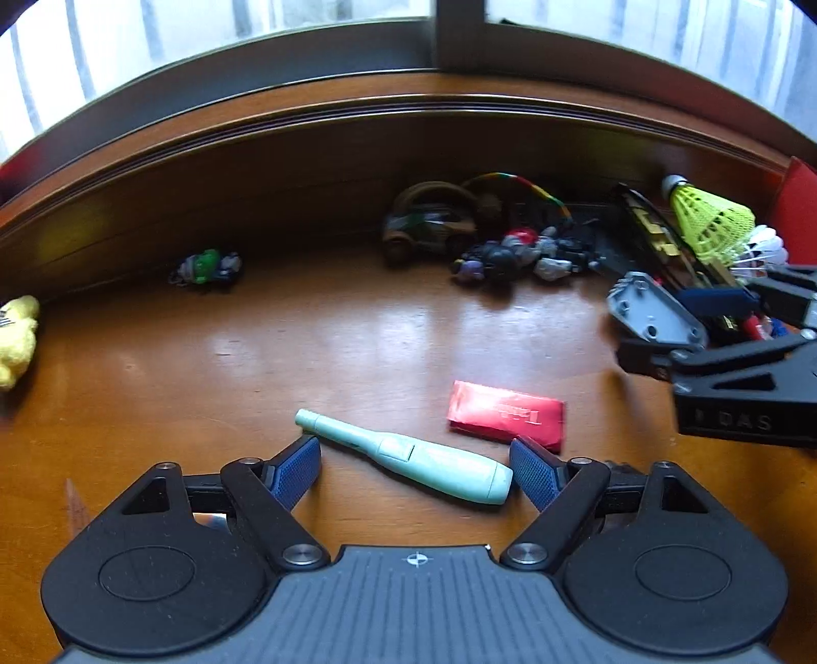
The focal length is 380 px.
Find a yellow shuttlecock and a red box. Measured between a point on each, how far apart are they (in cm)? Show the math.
Yellow shuttlecock: pixel (710, 222), depth ≈ 18.4 cm
Red box: pixel (483, 411), depth ≈ 17.1 cm
Difference across the image ≈ 19.5 cm
Depth difference = 18.4 − 17.1 = 1.3 cm
Total distance = √(difference across the image² + depth difference²) = √(19.5² + 1.3²) = 19.5 cm
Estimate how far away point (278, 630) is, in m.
0.042
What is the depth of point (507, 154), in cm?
22.6
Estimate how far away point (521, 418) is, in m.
0.168
